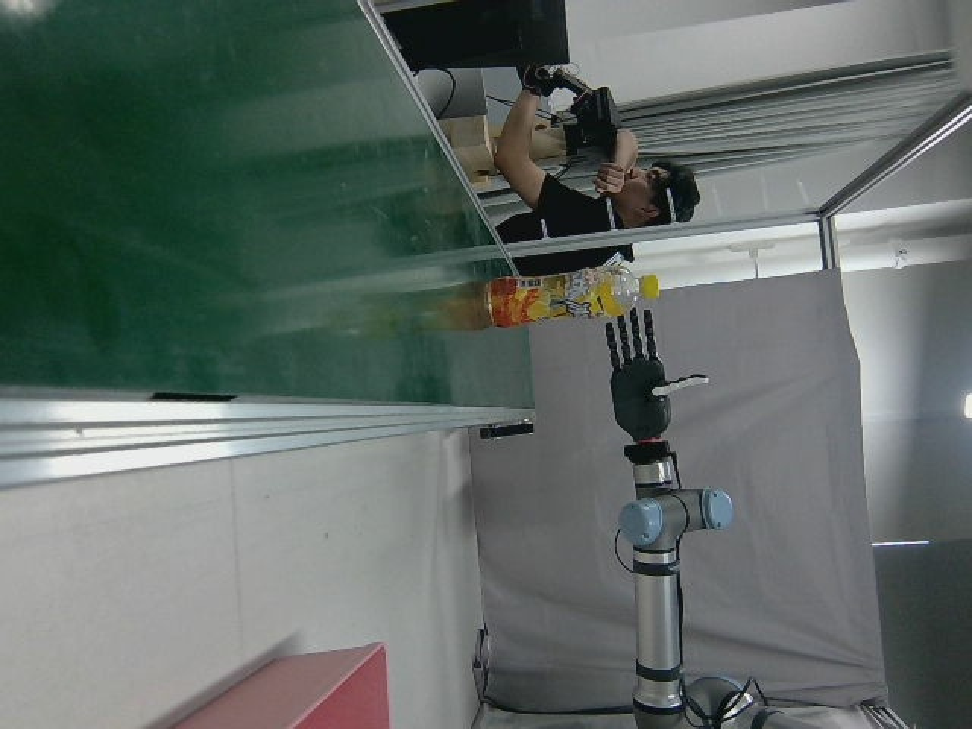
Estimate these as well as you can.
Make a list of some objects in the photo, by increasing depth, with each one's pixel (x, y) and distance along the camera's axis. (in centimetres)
red box: [347, 688]; 65.0 cm
grey curtain: [784, 597]; 164.4 cm
grey curtain: [782, 119]; 280.0 cm

